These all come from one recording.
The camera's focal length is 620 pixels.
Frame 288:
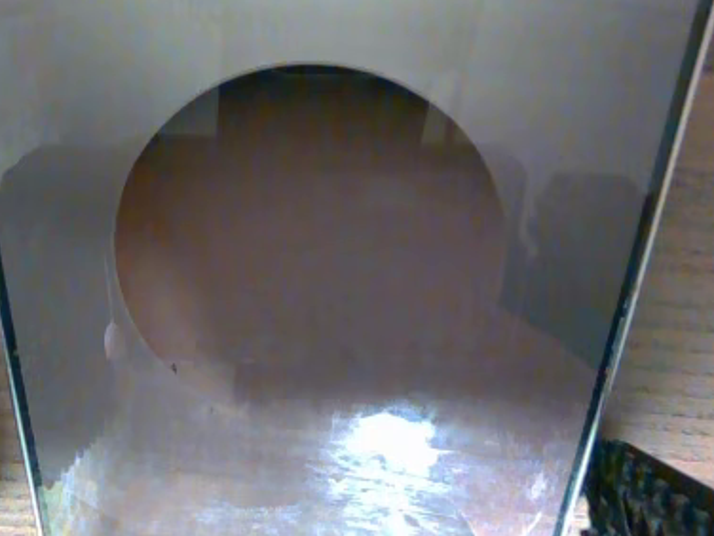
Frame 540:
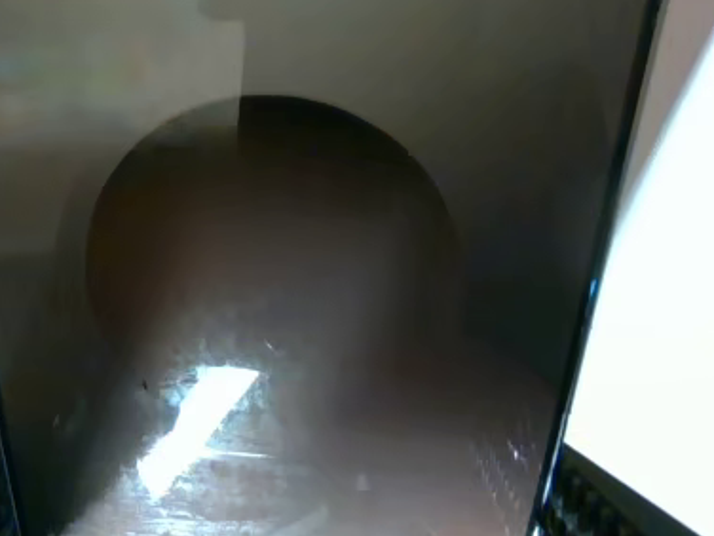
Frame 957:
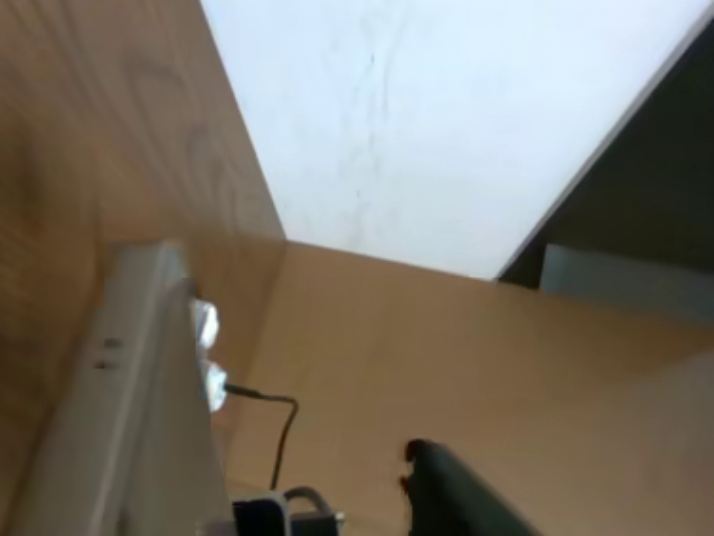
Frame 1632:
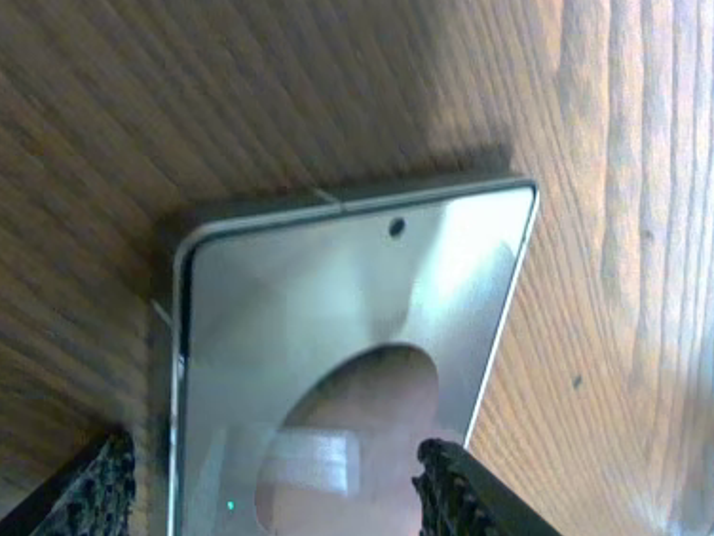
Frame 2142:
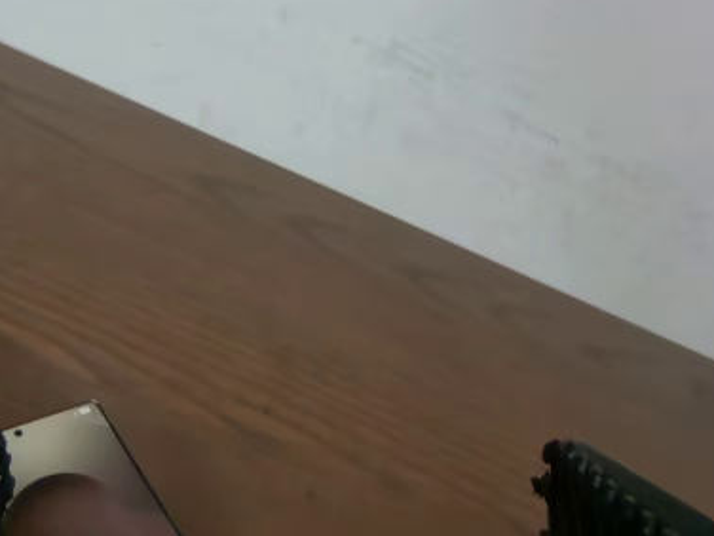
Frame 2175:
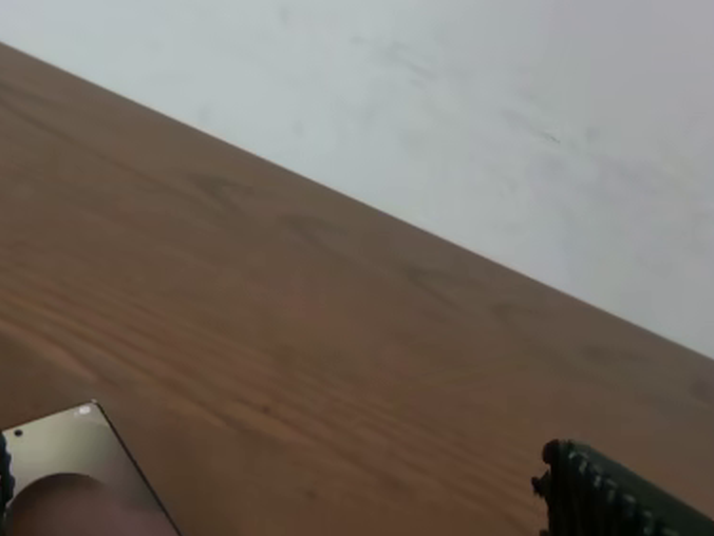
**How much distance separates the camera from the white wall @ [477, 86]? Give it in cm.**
57.8 cm.

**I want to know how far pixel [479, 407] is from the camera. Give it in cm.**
44.8 cm.

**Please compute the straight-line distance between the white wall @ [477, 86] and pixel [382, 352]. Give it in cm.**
27.9 cm.

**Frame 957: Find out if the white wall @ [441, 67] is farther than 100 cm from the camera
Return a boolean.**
False

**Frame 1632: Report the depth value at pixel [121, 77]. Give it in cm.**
7.1 cm.

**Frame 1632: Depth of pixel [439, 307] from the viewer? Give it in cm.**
12.0 cm.

